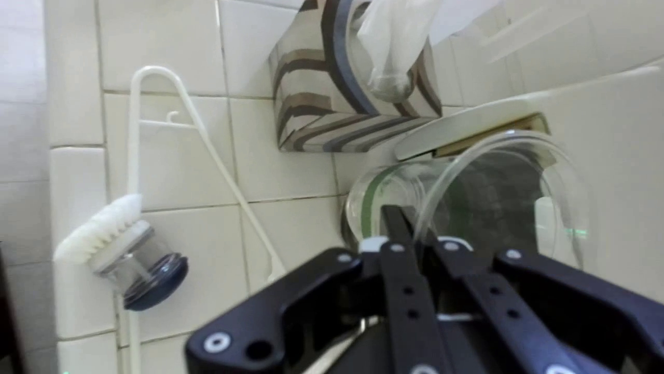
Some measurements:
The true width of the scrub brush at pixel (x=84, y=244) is 2 centimetres.
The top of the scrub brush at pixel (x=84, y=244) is 6 centimetres above the work surface.
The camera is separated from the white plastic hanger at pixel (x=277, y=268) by 38 centimetres.
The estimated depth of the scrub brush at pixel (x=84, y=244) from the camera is 27 centimetres.
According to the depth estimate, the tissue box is 29 centimetres from the camera.
